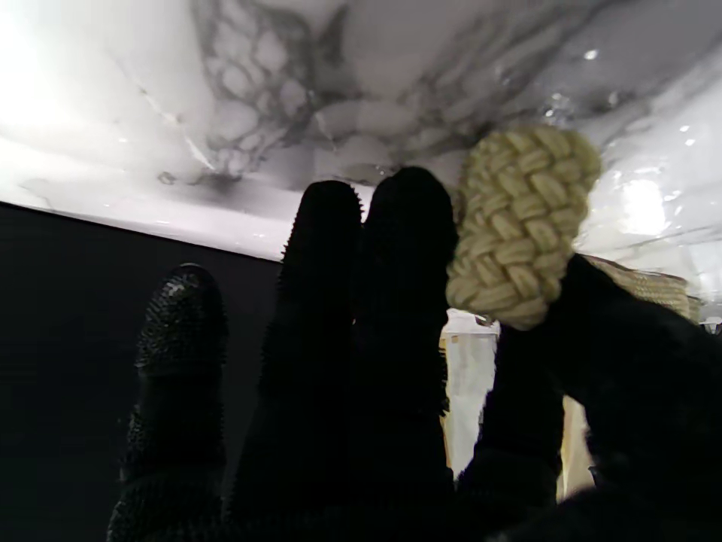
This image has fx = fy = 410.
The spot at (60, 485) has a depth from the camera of 0.128 m.
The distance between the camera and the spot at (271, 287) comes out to 0.199 m.
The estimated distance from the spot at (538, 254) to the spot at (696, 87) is 0.046 m.
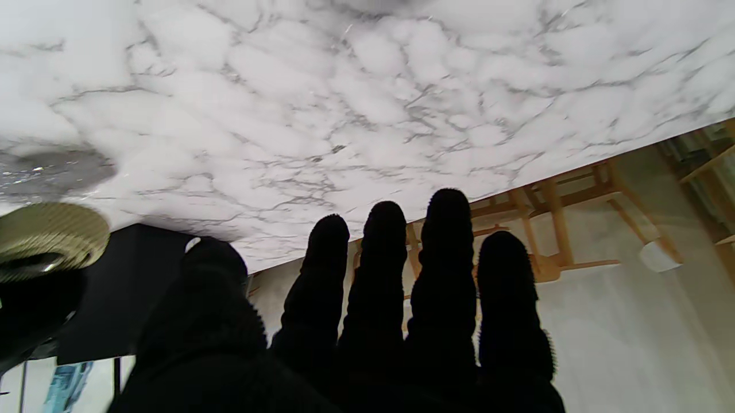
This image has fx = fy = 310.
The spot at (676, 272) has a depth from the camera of 0.494 m.
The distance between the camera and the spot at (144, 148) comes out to 0.234 m.
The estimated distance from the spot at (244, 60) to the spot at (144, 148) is 0.120 m.
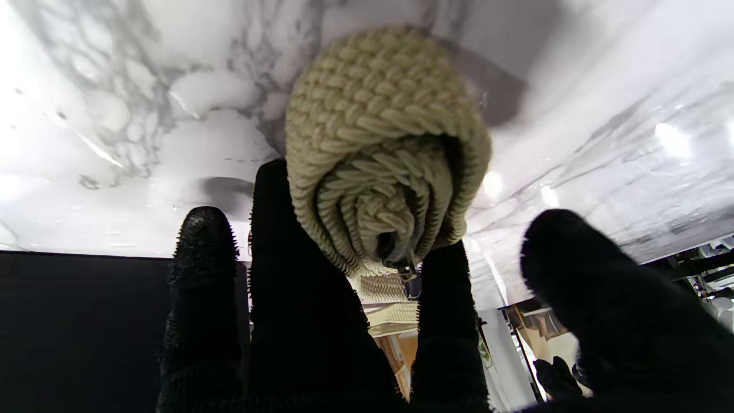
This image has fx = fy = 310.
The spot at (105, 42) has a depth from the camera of 0.066 m.
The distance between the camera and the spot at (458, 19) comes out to 0.079 m.
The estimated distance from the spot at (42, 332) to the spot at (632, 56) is 0.241 m.
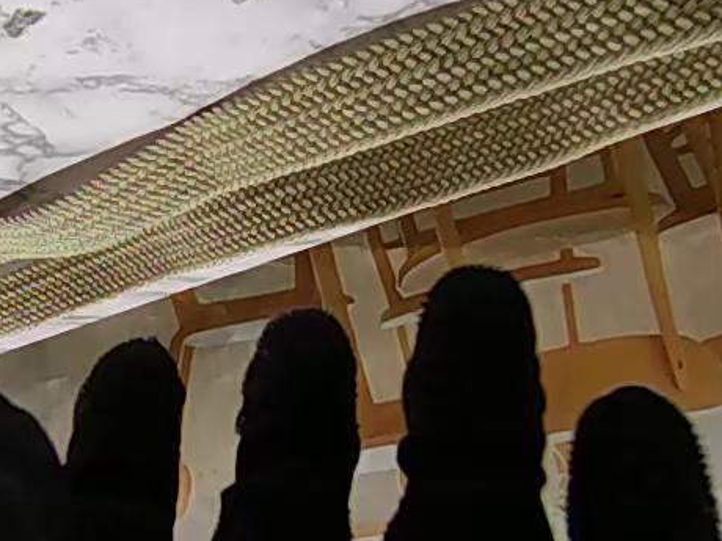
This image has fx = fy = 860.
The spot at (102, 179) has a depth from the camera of 0.329 m.
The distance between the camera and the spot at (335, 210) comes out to 0.370 m.
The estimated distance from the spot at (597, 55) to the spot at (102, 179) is 0.181 m.
